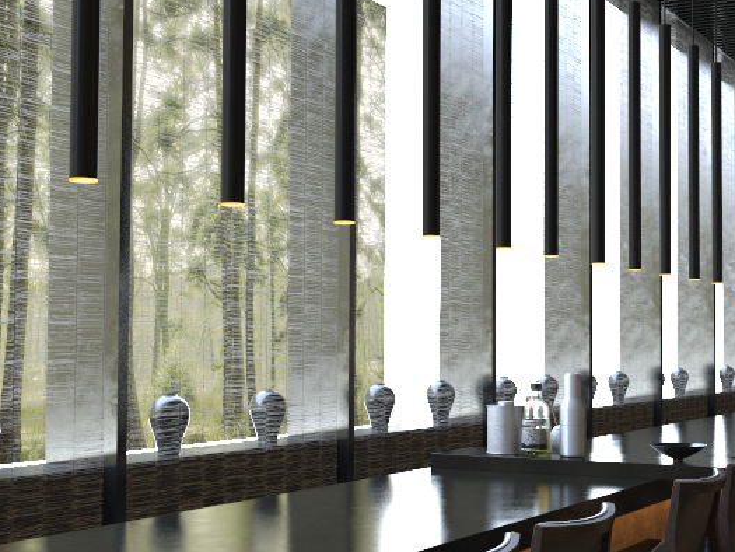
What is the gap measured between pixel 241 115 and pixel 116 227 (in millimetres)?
1477

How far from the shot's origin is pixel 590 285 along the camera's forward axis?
27.3ft

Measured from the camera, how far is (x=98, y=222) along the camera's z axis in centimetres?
455

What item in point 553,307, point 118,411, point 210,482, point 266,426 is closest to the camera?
point 118,411

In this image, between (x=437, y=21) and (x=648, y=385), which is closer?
(x=437, y=21)

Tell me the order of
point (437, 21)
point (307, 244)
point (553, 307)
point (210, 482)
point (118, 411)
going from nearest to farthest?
1. point (437, 21)
2. point (118, 411)
3. point (210, 482)
4. point (307, 244)
5. point (553, 307)

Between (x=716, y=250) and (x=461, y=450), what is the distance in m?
2.30

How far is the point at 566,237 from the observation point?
8.13 meters

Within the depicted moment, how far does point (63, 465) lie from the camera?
4328mm

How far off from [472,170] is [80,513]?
11.0 feet

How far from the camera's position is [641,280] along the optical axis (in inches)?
370

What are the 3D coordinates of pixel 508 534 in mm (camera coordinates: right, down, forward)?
(302, 551, 2623)

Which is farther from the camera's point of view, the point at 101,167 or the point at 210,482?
the point at 210,482

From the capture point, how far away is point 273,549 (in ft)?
10.5

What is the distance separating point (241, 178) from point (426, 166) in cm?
102

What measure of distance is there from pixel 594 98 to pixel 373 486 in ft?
6.47

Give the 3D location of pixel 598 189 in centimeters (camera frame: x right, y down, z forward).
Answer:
(100, -37, 531)

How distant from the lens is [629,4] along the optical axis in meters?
5.77

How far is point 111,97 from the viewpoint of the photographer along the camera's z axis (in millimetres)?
4554

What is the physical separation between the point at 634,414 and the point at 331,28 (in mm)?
4612

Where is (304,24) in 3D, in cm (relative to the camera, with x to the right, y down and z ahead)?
(-30, -120, 597)

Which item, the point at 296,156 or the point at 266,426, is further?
the point at 296,156

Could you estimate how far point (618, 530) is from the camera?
5.33 m
